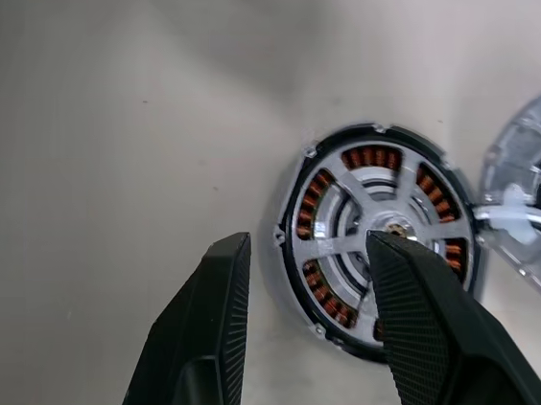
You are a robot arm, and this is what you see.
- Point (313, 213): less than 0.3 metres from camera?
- Yep
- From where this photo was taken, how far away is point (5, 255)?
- 12 centimetres
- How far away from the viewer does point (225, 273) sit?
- 7 centimetres
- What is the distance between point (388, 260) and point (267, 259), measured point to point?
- 7 centimetres
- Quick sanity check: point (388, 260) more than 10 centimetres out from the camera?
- Nope
